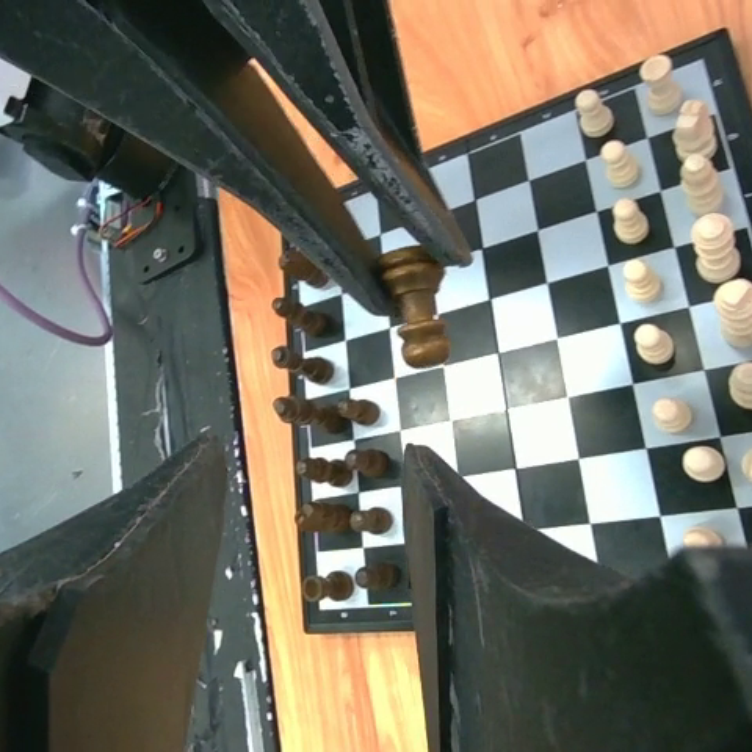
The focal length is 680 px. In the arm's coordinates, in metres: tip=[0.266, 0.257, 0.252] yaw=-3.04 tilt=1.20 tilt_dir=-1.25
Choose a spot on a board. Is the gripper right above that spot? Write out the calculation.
Board: at (531, 408)
Going straight down, the gripper lands at: (561, 510)
Gap right in the picture ≈ -0.006 m
Gap up in the picture ≈ 0.052 m
Picture right, in the arm's axes = (cos(yaw), sin(yaw)) = (cos(-3.04), sin(-3.04)) = (-0.995, -0.101)
Picture up, in the arm's axes = (-sin(yaw), cos(yaw)) = (0.101, -0.995)
Move = gap right × picture right + gap up × picture up = -0.006 × (-0.995, -0.101) + 0.052 × (0.101, -0.995) = (0.011, -0.051) m
Goal = tip + move = (0.266, 0.257) + (0.011, -0.051) = (0.277, 0.206) m
Length of the move = √(0.011² + (-0.051)²) = 0.052 m
Lined up (within 0.02 m)? 0.052 ≥ 0.02, so no
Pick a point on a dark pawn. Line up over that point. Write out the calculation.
Dark pawn: at (314, 368)
Going straight down, the gripper lands at: (561, 510)
Gap right in the picture ≈ -0.135 m
Gap up in the picture ≈ 0.090 m
Picture right, in the arm's axes = (cos(yaw), sin(yaw)) = (cos(-3.04), sin(-3.04)) = (-0.995, -0.101)
Picture up, in the arm's axes = (-sin(yaw), cos(yaw)) = (0.101, -0.995)
Move = gap right × picture right + gap up × picture up = -0.135 × (-0.995, -0.101) + 0.090 × (0.101, -0.995) = (0.143, -0.076) m
Goal = tip + move = (0.266, 0.257) + (0.143, -0.076) = (0.409, 0.181) m
Length of the move = √(0.143² + (-0.076)²) = 0.162 m
Lined up before the move (within 0.02 m)? 0.162 ≥ 0.02, so no
